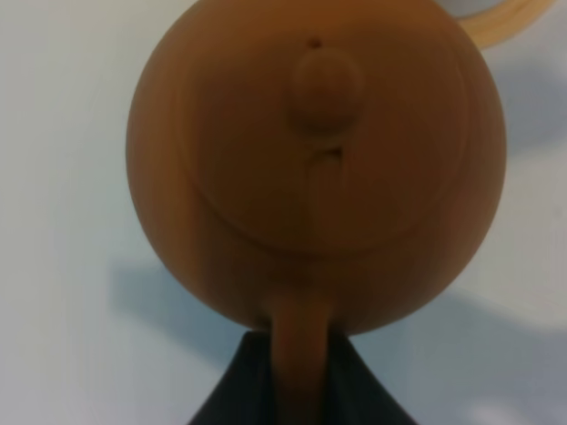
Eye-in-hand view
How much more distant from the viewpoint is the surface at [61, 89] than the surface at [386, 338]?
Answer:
6.5 cm behind.
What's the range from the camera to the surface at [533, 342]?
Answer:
Roughly 18.3 cm from the viewpoint.
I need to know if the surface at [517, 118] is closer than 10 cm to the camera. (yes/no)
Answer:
No.
